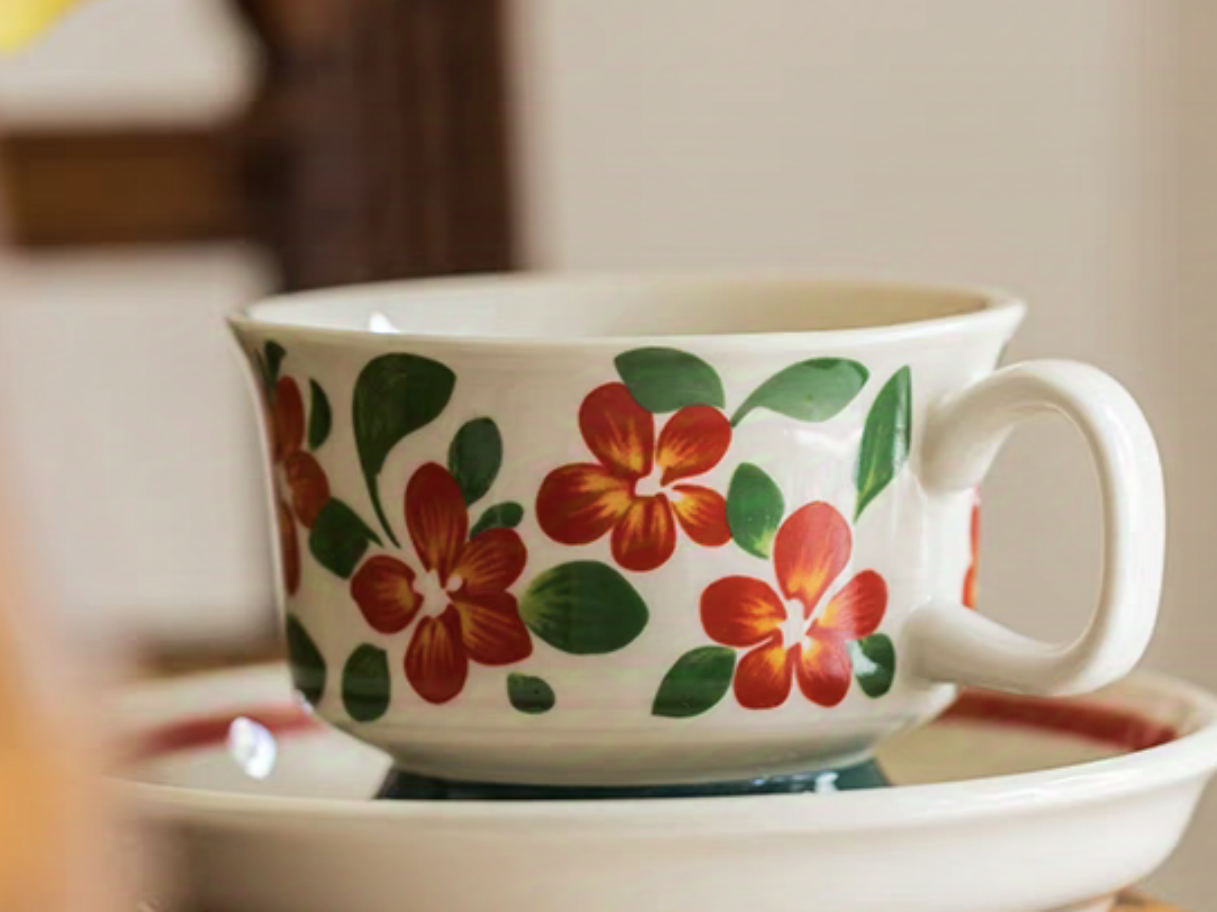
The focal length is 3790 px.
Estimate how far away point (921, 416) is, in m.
0.509
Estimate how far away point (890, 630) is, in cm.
50.8
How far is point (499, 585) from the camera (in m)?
0.494
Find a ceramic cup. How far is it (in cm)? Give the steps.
Location: (663, 517)
Endpoints: (279, 517), (1161, 524)
Size in pixels = √((1161 - 279)² + (524 - 517)²) = 882 px
Actual size ≈ 11.6 cm
Depth = focal length · actual size / size in pixels = 3790 · 11.6 / 882 = 49.8 cm
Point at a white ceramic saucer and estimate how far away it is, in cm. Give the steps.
Location: (656, 865)
Endpoints: (171, 856), (1186, 821)
Size in pixels = √((1186 - 171)² + (856 - 821)²) = 1016 px
Actual size ≈ 12.5 cm
Depth = focal length · actual size / size in pixels = 3790 · 12.5 / 1016 = 46.6 cm
